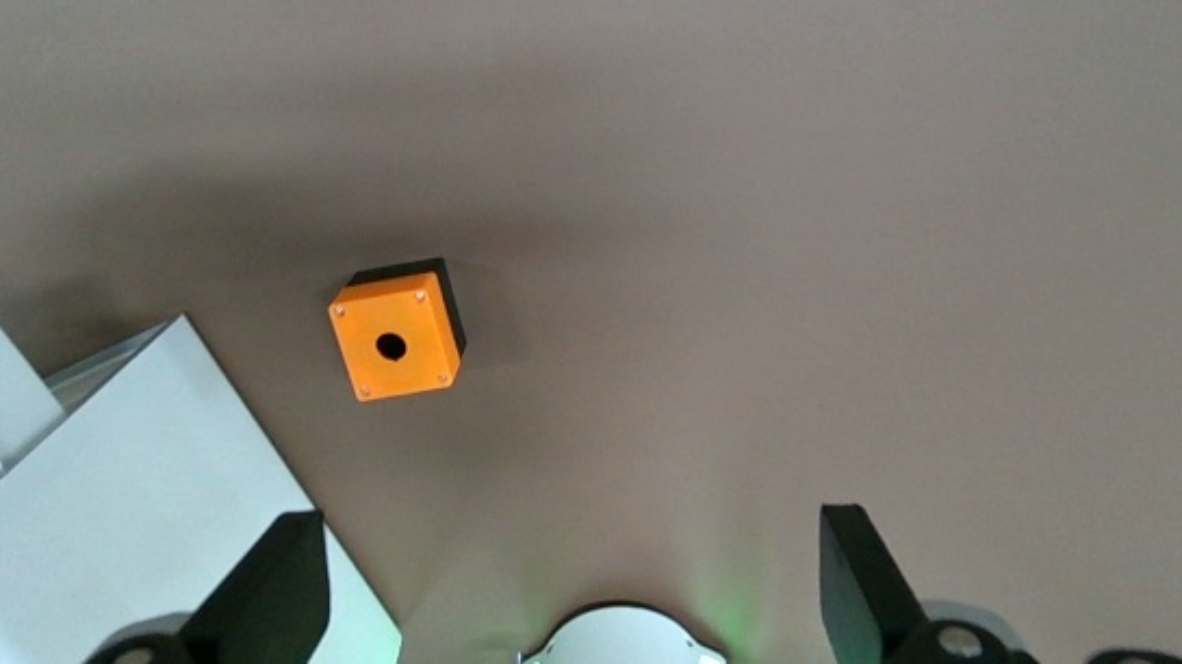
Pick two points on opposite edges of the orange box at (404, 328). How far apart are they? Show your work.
Actual size ≈ 8.6 cm
Edges: (339, 342), (458, 318)
Size in pixels = sqrt((458 - 339)^2 + (342 - 318)^2) = 121 px
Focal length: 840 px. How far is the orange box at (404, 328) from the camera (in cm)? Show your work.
Depth = focal length * actual size / size in pixels = 840 * 8.6 / 121 = 59.7 cm
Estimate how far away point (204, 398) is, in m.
0.634
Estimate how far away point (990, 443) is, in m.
0.700
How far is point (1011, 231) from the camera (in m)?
0.640
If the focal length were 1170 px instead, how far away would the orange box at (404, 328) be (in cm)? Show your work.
Depth = focal length * actual size / size in pixels = 1170 * 8.6 / 121 = 83.2 cm
